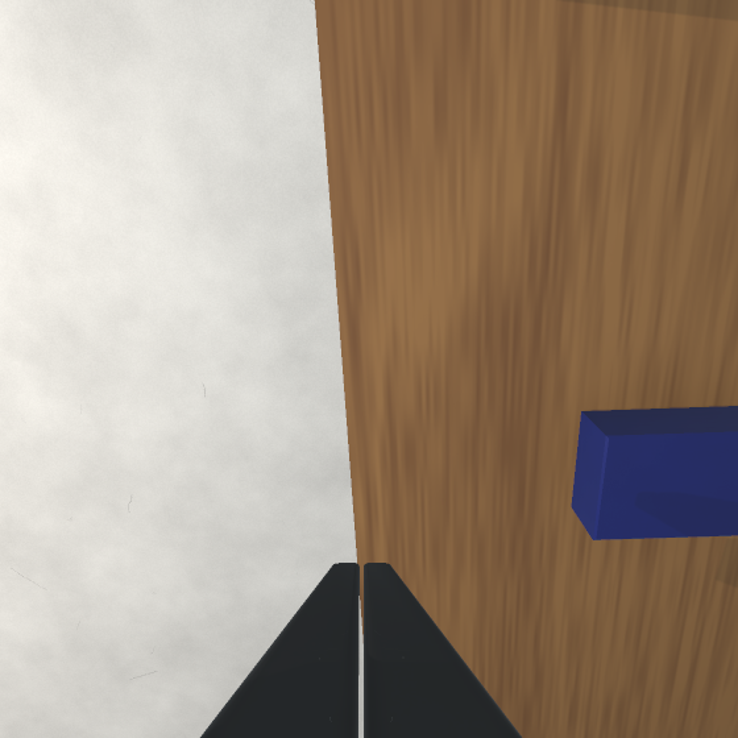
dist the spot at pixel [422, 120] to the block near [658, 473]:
20 cm
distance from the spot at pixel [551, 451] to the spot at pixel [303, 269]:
16 cm
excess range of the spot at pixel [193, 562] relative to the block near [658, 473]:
5 cm
